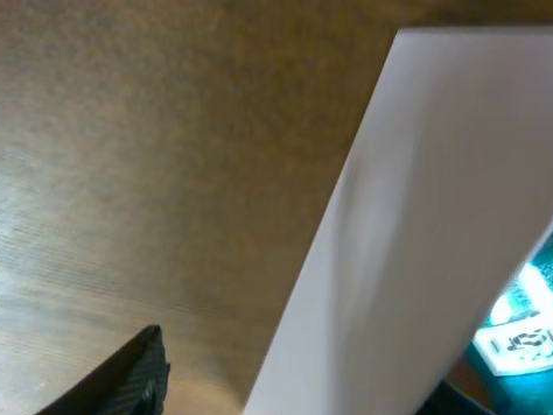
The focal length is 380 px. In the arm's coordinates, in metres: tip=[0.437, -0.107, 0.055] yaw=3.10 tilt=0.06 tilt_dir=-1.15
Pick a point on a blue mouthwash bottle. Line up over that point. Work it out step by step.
Blue mouthwash bottle: at (552, 350)
Spot straight below the gripper: (267, 232)
Offset right in the image ≈ 0.097 m
Offset up in the image ≈ -0.023 m
Image right, in the arm's axes = (cos(yaw), sin(yaw)) = (cos(3.10), sin(3.10)) = (-0.999, 0.042)
Image up, in the arm's axes = (-sin(yaw), cos(yaw)) = (-0.042, -0.999)
Move = offset right × image right + offset up × image up = 0.097 × (-0.999, 0.042) + (-0.023) × (-0.042, -0.999) = (-0.096, 0.027) m
Goal = tip + move = (0.437, -0.107) + (-0.096, 0.027) = (0.341, -0.080) m
Length of the move = √((-0.096)² + 0.027²) = 0.100 m
Already lined up (within 0.02 m)? 0.100 ≥ 0.02, so no
